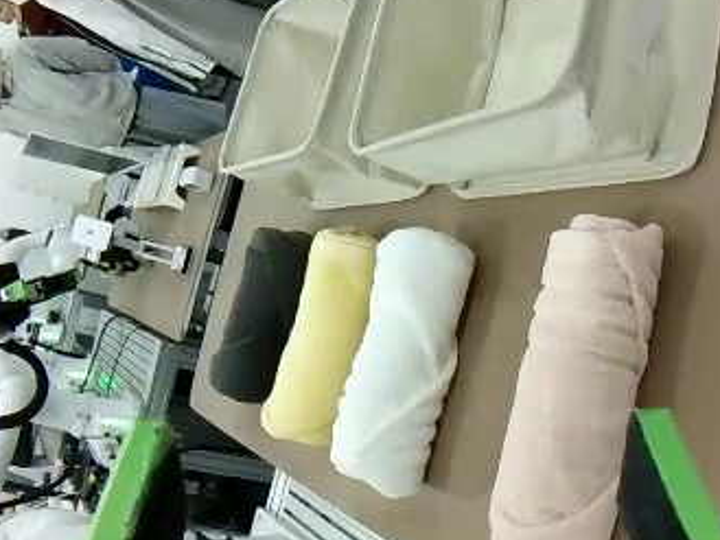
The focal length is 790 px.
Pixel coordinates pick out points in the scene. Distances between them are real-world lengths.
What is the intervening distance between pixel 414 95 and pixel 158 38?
162.8 centimetres

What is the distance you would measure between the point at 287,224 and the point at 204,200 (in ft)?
3.555

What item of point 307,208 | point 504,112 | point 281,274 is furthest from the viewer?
point 307,208

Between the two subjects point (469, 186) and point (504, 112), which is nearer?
point (504, 112)

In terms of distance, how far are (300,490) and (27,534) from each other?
0.400 m

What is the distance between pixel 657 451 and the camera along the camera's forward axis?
0.385 ft

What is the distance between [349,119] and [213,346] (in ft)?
1.861

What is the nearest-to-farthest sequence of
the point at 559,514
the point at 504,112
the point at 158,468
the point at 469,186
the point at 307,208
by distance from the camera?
the point at 158,468
the point at 559,514
the point at 504,112
the point at 469,186
the point at 307,208

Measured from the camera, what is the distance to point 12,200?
5025 millimetres

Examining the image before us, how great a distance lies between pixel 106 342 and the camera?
8.945 feet

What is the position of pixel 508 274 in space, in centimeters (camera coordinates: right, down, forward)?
(11.7, 0.4, 62.5)

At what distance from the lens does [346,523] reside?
1.008 m

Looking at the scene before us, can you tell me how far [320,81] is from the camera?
98.1cm

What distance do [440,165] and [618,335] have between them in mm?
223

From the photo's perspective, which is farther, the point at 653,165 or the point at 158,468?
the point at 653,165

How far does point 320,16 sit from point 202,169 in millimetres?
1306

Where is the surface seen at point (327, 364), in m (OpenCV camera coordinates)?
(-0.032, 0.090, 0.761)

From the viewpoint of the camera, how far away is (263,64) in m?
0.955

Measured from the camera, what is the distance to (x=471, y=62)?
707mm

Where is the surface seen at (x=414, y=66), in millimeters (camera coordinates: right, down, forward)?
(47, -179, 689)

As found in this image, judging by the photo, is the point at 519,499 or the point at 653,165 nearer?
the point at 519,499

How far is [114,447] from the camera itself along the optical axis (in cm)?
201.4

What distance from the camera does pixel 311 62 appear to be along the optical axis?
97.6cm
